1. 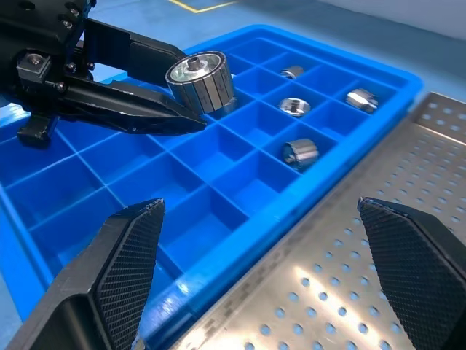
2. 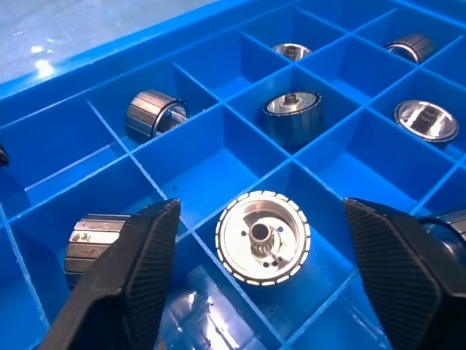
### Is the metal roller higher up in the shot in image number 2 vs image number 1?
no

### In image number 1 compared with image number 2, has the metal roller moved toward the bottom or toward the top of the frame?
toward the top

